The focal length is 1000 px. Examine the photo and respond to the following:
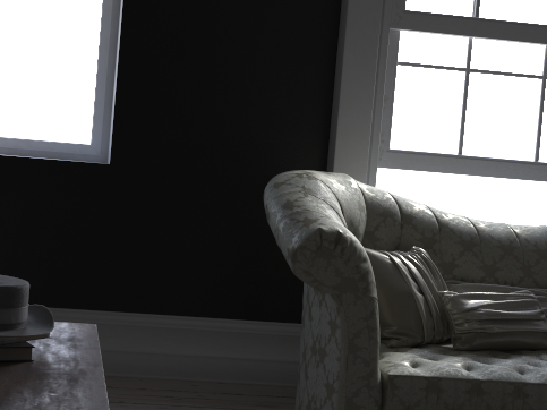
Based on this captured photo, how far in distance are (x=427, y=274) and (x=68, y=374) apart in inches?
107

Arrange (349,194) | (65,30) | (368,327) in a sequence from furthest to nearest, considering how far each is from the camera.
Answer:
(65,30) > (349,194) > (368,327)

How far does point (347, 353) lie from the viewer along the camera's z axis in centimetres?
366

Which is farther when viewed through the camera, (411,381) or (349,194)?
(349,194)

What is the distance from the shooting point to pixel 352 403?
3.66 meters

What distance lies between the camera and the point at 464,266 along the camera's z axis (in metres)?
4.73

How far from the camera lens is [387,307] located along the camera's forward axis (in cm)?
419

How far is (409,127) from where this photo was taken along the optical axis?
5.36 m

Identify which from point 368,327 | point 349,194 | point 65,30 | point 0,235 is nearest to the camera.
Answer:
point 368,327

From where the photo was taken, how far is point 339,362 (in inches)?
145

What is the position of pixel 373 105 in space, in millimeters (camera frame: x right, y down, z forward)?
(512, -513, 5251)

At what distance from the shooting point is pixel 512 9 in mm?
5380

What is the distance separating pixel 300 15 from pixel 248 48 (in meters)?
0.32

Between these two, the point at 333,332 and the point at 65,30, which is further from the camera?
the point at 65,30

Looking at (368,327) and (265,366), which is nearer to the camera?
(368,327)

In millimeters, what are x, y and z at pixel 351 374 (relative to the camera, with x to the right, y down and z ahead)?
(279, 610, 3660)

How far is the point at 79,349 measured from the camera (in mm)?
2107

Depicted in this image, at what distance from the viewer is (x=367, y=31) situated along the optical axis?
17.0 ft

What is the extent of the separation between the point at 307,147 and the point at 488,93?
3.33 ft

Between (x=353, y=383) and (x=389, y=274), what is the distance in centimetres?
71

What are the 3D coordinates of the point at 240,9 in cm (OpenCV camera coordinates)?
(-17, -101, 518)

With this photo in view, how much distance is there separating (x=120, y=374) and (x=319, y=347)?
1580mm

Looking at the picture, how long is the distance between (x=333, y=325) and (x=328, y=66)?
1.94 meters
